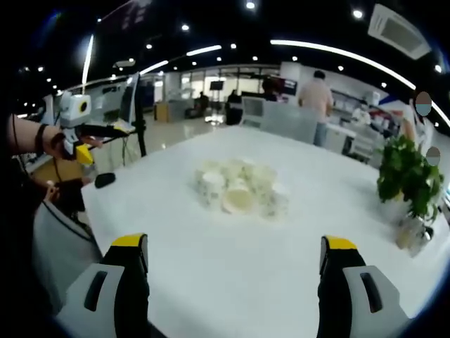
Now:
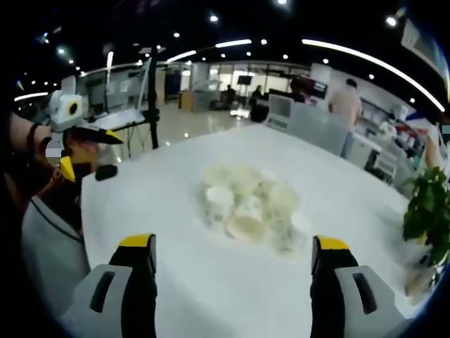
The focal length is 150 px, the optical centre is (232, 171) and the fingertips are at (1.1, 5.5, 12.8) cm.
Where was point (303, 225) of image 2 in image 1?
[282, 190]
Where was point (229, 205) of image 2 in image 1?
[222, 185]
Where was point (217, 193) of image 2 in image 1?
[211, 175]
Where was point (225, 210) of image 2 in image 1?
[219, 189]
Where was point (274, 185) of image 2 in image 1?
[255, 167]
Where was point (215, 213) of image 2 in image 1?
[211, 192]
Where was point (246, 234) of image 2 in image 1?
[238, 207]
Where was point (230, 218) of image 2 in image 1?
[224, 195]
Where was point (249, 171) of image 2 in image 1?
[233, 161]
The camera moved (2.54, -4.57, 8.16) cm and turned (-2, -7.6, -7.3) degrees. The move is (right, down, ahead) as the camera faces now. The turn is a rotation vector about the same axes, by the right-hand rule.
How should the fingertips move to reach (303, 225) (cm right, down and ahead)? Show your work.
Same point in image 1: (282, 190)
Lens distortion: too large to triangulate
Depth by eye ≈ 23.2 cm
Right of the camera ≈ 12.6 cm
Down from the camera ≈ 9.5 cm
From the fingertips = (right, down, depth) - fingertips = (12.6, 9.5, 23.2) - (1.1, 5.5, 12.8) = (11.5, 4.0, 10.4) cm
Between the fingers? no
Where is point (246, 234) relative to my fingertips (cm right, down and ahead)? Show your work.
Same point in image 1: (238, 207)
Lens distortion: too large to triangulate
Depth by eye ≈ 28.8 cm
Right of the camera ≈ 2.8 cm
Down from the camera ≈ 12.8 cm
From the fingertips = (right, down, depth) - fingertips = (2.8, 12.8, 28.8) - (1.1, 5.5, 12.8) = (1.7, 7.3, 16.0) cm
Between the fingers? no
